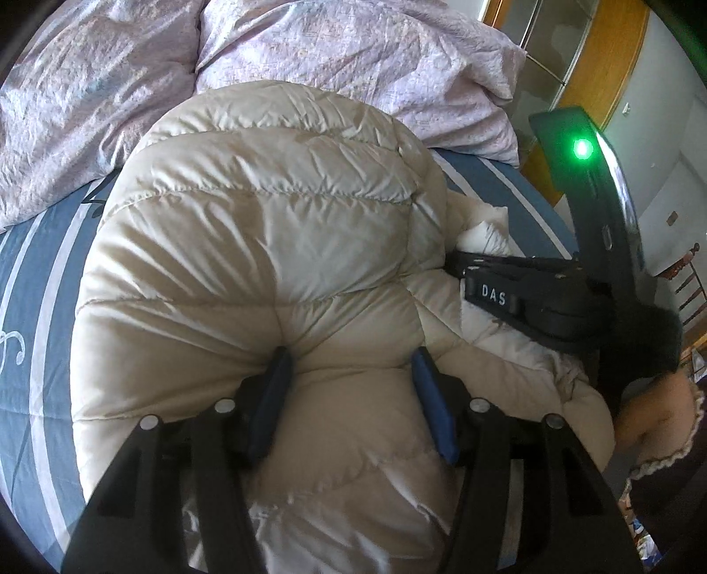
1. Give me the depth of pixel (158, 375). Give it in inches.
About 3.0 inches.
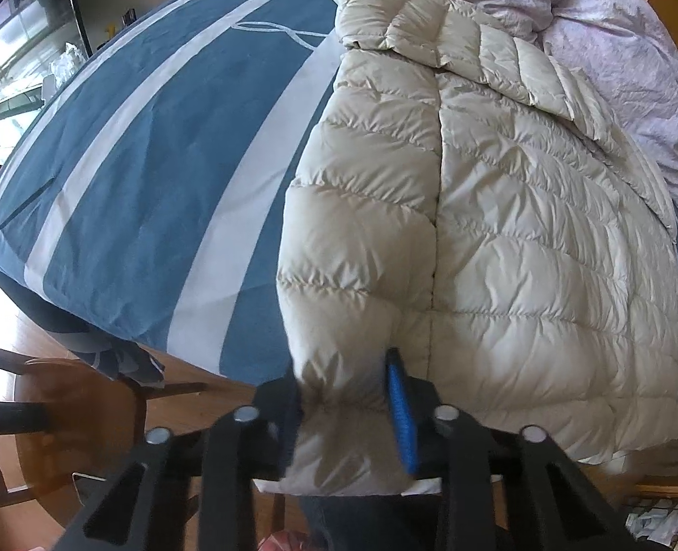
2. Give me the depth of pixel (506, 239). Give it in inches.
About 5.7 inches.
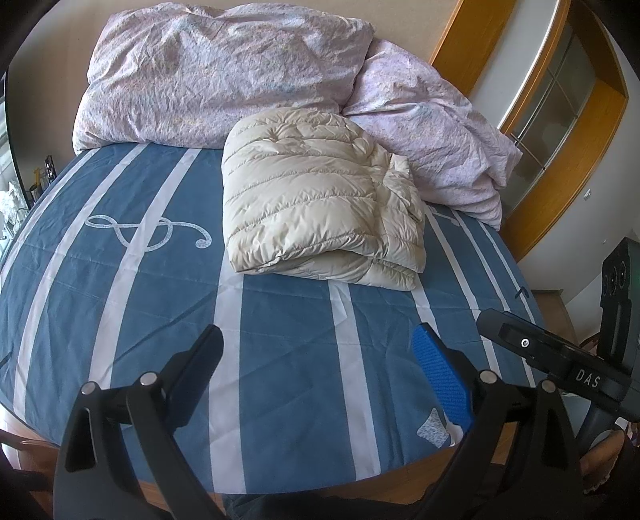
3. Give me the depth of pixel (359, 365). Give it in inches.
About 9.6 inches.
